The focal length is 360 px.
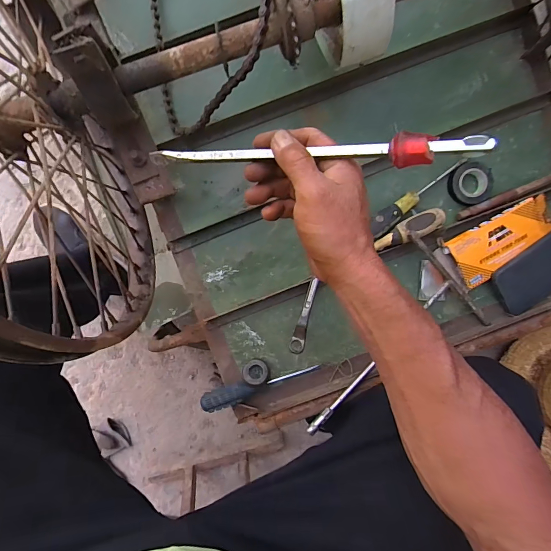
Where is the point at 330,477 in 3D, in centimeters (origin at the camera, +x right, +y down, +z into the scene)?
(6.5, 23.7, 42.1)

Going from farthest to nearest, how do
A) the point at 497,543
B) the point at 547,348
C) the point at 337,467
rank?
1. the point at 547,348
2. the point at 337,467
3. the point at 497,543

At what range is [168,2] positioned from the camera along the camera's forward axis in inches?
19.26

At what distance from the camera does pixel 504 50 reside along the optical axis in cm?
50.8

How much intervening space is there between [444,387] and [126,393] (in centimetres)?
74.6

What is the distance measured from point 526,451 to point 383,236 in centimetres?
30.2

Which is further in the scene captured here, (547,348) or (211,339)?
(547,348)

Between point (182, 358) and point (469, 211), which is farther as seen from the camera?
point (182, 358)

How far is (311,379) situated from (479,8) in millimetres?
580

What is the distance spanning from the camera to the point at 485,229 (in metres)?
0.503

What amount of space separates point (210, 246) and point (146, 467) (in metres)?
0.574

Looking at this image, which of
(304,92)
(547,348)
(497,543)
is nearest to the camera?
(497,543)

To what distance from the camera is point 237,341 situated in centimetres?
52.7

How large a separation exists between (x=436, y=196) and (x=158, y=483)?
795 mm

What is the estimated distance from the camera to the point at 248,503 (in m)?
0.422

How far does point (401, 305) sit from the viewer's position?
27.0 cm

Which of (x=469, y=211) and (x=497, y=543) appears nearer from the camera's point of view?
(x=497, y=543)

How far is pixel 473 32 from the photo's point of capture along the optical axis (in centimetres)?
48.9

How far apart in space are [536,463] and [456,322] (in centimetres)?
29.8

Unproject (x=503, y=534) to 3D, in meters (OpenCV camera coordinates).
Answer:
(0.162, 0.184, 0.254)

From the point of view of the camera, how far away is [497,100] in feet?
1.657

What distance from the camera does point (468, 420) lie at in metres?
0.264

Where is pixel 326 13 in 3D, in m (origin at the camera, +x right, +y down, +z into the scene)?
(0.053, -0.274, 0.374)
